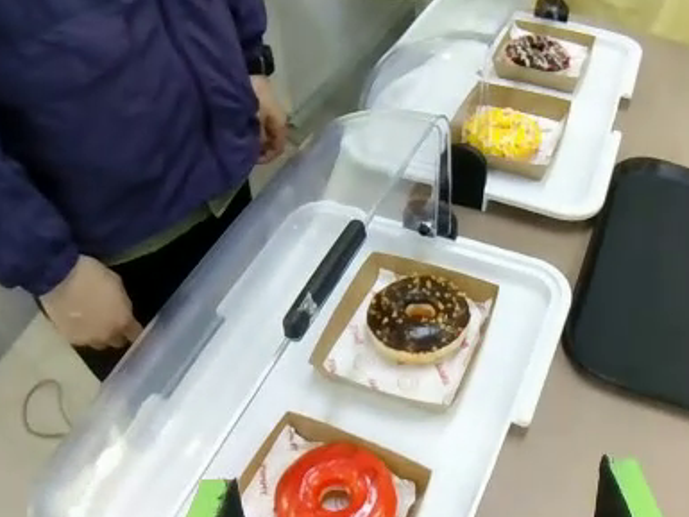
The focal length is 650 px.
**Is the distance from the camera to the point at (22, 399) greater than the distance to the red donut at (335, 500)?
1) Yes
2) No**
1)

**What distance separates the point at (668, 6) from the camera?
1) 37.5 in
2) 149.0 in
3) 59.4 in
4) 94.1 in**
3)

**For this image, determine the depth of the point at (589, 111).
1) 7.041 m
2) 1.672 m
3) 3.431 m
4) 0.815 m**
4)

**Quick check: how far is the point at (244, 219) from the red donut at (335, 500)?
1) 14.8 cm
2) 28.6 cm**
2)

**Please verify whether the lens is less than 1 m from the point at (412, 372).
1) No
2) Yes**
2)

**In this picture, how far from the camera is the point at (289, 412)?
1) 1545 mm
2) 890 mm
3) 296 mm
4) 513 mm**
4)

